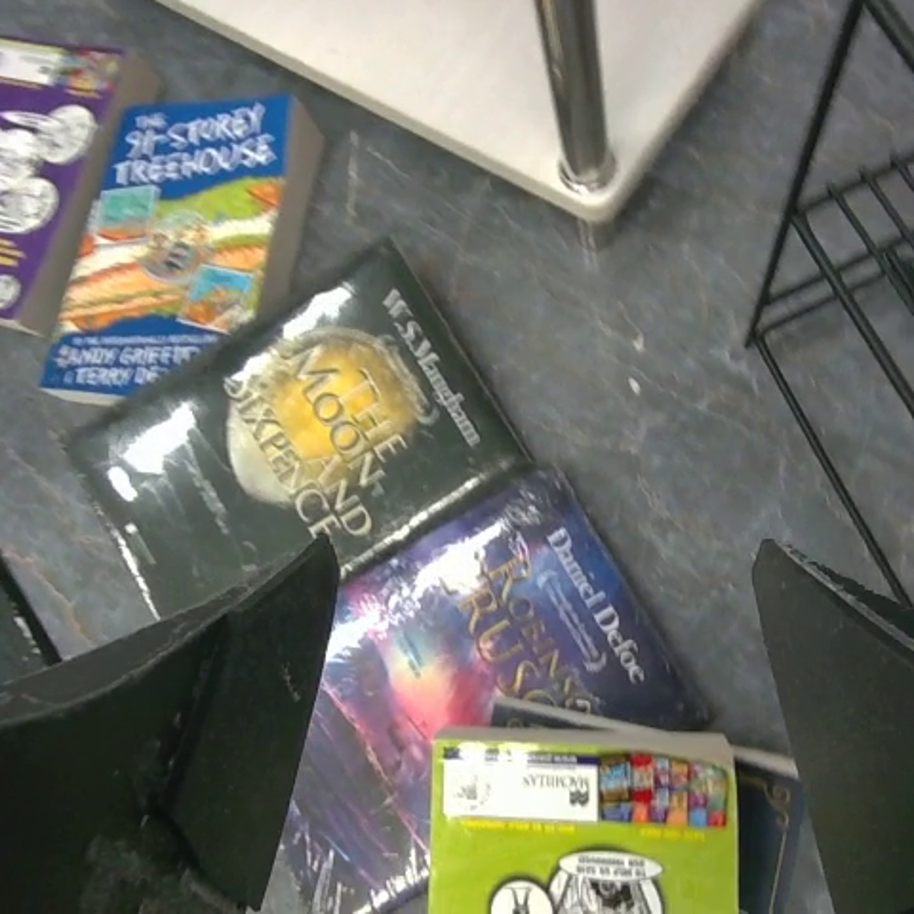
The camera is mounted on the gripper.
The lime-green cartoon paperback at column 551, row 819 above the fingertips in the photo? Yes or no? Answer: No.
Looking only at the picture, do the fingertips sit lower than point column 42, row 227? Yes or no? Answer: Yes.
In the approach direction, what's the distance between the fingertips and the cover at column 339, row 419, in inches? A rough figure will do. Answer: Around 8 inches to go.
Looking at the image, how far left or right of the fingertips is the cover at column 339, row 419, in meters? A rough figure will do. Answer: Roughly 0.11 meters left for the cover at column 339, row 419.
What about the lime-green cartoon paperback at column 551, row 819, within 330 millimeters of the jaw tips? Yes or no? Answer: yes
